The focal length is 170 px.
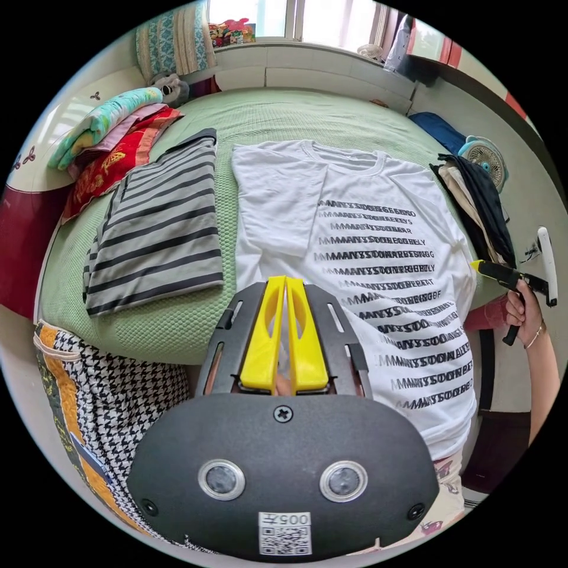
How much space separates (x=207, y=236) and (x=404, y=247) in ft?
1.200

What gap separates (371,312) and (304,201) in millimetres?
235

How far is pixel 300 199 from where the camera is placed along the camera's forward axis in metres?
0.298

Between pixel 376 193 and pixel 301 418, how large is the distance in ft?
1.440

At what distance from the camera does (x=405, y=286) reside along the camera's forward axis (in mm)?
256

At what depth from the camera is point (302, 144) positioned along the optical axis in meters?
0.355

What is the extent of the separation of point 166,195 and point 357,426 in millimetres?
405

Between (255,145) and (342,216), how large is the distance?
1.012ft

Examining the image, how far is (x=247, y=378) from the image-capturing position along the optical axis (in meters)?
0.062

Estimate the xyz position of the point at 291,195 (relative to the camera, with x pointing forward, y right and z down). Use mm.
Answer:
(299, 10, -178)

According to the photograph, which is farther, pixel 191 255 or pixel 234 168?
pixel 234 168

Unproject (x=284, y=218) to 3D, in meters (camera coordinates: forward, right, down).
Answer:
(0.285, -0.003, -0.123)

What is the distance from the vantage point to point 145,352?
238mm

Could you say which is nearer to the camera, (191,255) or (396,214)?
(191,255)

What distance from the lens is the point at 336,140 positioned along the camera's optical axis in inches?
15.30

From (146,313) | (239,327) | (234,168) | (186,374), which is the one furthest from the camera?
(186,374)

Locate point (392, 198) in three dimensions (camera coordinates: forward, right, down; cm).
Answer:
(32.5, 26.1, -21.6)

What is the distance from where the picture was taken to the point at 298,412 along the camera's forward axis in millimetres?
47

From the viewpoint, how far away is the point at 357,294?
0.247 meters

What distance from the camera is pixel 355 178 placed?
33.3 cm

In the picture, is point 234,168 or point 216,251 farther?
point 234,168

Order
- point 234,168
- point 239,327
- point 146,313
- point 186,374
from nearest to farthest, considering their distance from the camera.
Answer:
point 239,327 → point 146,313 → point 234,168 → point 186,374

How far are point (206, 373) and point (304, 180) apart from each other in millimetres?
373
